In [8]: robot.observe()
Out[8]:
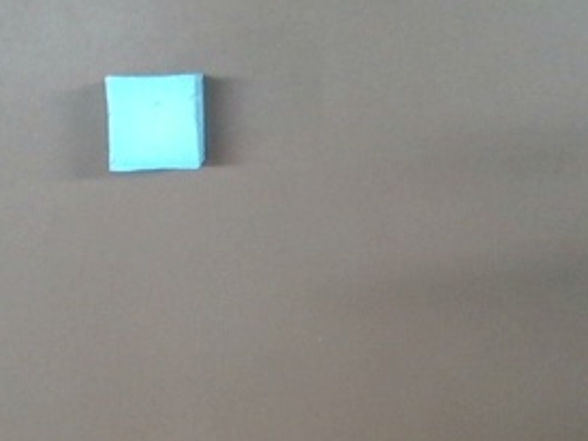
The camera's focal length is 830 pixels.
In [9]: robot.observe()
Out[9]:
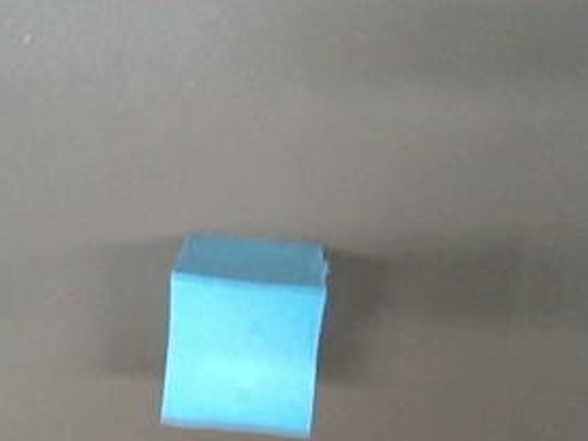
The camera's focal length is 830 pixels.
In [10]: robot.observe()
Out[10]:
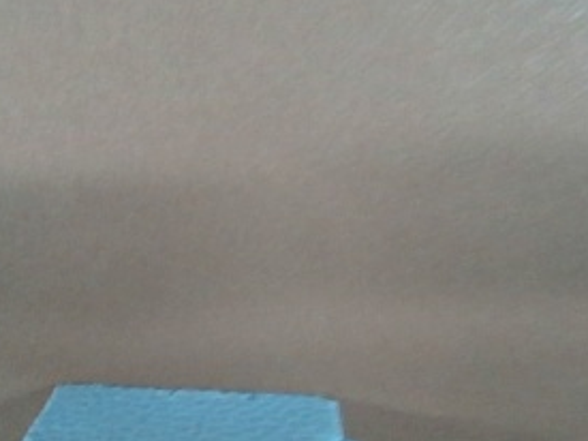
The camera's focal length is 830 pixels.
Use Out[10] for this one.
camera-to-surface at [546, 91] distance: 6.1 inches
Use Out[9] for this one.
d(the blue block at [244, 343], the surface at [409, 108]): 4.6 inches
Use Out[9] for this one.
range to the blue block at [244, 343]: 12.3 inches
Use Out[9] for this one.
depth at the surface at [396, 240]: 14.0 inches
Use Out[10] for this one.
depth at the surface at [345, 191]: 6.1 inches
